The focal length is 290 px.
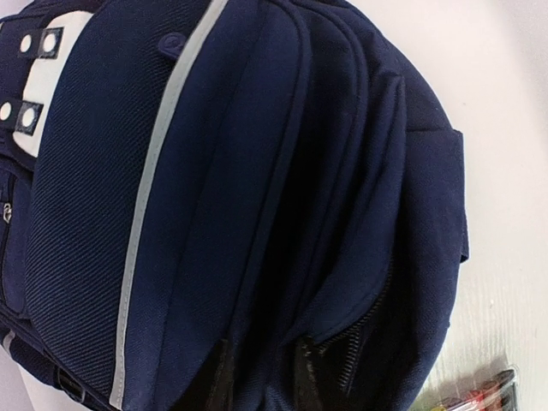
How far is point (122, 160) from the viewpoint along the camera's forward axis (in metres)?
0.109

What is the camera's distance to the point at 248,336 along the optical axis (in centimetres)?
10.2

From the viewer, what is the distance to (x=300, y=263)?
3.86 inches

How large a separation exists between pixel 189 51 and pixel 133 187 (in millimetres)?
56

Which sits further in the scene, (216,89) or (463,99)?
(463,99)

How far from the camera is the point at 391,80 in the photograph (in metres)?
0.102

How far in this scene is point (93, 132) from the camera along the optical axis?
11.1 cm

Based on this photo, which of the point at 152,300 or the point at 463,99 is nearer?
the point at 152,300

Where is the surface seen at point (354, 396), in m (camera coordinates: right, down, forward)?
(0.037, 0.084, 0.102)

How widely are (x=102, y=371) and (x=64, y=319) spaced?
0.030 m

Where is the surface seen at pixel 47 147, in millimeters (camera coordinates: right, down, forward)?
(-107, -25, 113)

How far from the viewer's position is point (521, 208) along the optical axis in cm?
13.4

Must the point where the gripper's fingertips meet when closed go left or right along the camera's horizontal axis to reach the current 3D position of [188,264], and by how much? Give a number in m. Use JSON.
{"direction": "left", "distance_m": 0.029}

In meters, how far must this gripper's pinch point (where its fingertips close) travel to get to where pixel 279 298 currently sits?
0.018

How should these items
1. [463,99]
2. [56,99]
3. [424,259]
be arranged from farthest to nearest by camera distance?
[463,99] > [56,99] > [424,259]

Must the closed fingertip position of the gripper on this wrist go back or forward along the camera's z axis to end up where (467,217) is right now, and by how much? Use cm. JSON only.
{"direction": "forward", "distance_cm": 5.1}

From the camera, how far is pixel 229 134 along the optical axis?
100mm

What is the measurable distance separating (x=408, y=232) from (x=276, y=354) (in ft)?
0.213

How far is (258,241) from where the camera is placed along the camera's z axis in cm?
10.1

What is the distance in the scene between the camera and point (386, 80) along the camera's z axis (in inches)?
4.04

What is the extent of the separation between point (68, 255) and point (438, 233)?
0.153 meters

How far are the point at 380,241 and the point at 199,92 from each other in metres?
0.082

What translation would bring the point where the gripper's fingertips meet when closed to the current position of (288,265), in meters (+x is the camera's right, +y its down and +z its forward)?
(0.007, -0.029, 0.007)

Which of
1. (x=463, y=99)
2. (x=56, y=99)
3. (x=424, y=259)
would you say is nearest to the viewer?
(x=424, y=259)

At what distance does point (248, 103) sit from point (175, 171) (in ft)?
0.117

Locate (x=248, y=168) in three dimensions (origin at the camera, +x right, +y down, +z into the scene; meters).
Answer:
(-0.006, -0.011, 0.101)
